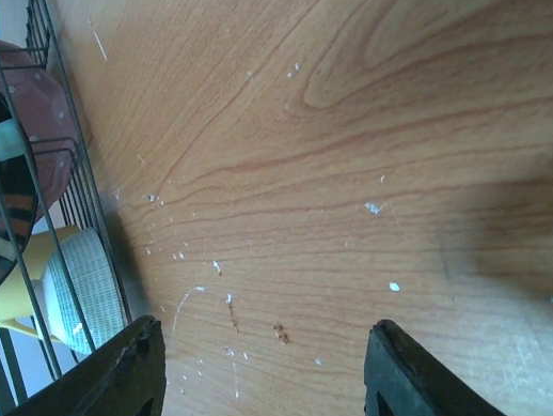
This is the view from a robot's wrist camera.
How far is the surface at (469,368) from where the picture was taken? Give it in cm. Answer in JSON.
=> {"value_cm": 10.7}
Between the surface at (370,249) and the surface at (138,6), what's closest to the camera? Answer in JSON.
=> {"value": "surface at (370,249)"}
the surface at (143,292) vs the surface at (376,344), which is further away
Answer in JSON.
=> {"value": "surface at (143,292)"}
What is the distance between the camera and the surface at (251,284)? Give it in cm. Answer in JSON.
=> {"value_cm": 18.8}
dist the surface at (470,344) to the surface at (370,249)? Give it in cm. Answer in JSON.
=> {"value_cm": 3.4}
